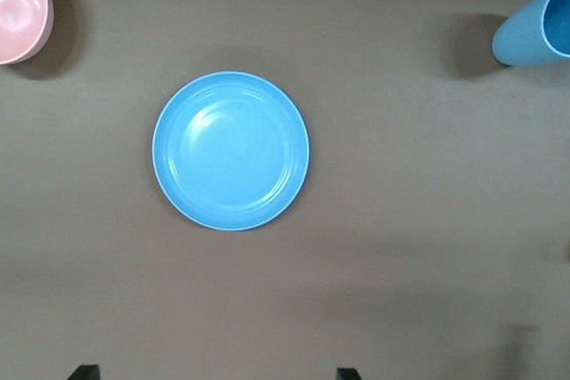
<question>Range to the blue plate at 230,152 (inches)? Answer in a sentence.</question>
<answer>The distance between the lens and the blue plate at 230,152 is 20 in.</answer>
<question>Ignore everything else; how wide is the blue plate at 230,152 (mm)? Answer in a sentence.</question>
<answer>The blue plate at 230,152 has a width of 197 mm.</answer>
